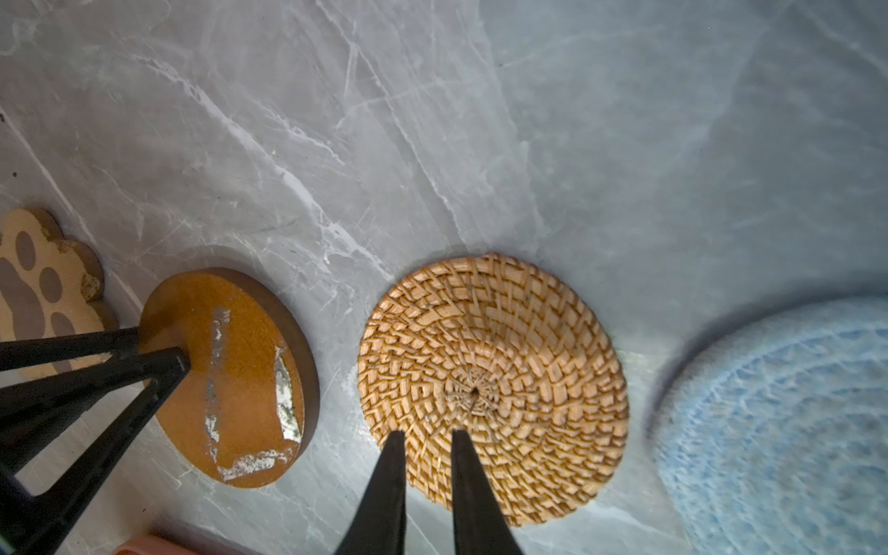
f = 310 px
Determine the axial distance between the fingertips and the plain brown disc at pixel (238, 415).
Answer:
Roughly 48 mm.
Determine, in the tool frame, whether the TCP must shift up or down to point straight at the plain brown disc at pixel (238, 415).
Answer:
Down.
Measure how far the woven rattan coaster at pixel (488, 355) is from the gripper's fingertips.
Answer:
Roughly 40 mm.
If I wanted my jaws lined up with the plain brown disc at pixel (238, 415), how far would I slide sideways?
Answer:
96 mm left.
